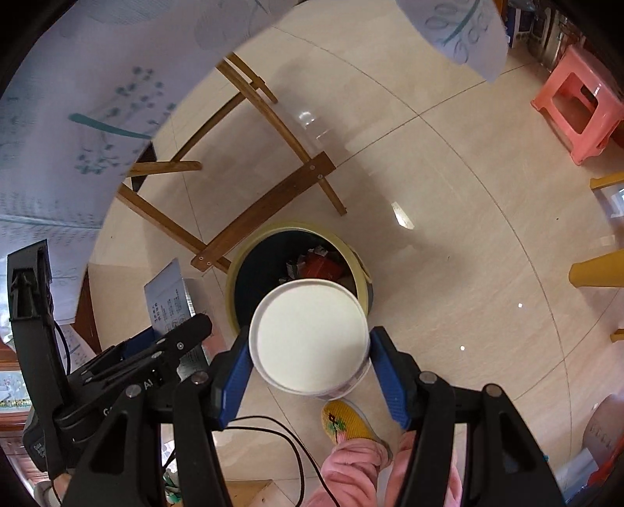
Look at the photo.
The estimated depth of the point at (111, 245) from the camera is 115.4 cm.
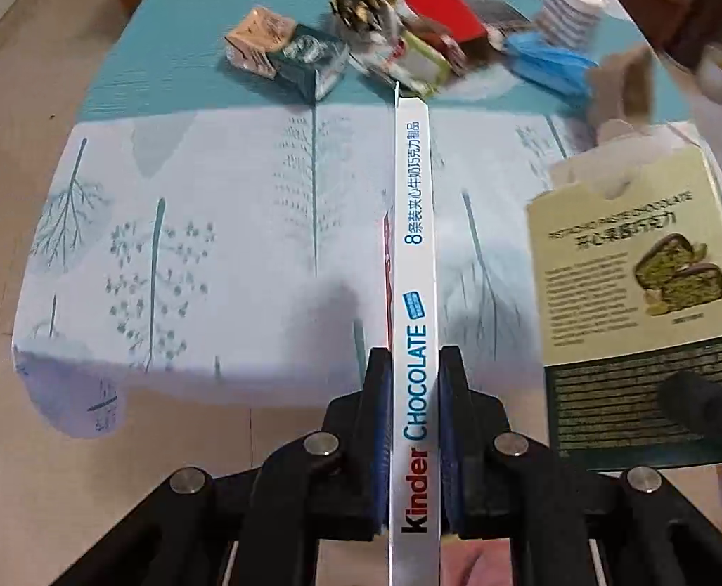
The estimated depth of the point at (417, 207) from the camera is 12.7 cm.
